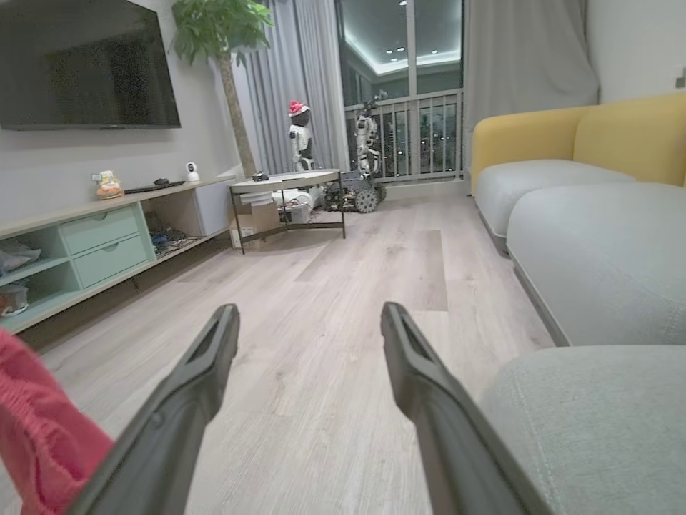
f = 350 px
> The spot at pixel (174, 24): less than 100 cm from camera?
Nope.
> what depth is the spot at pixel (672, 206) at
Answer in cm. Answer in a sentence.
In camera coordinates, the spot at pixel (672, 206) has a depth of 100 cm.
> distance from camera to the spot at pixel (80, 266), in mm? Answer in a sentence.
The spot at pixel (80, 266) is at a depth of 1414 mm.
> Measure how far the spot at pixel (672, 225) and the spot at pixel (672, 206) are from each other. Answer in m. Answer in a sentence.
In the real scene, the spot at pixel (672, 225) and the spot at pixel (672, 206) are separated by 0.20 m, point to point.
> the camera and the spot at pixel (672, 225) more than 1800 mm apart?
Nope.
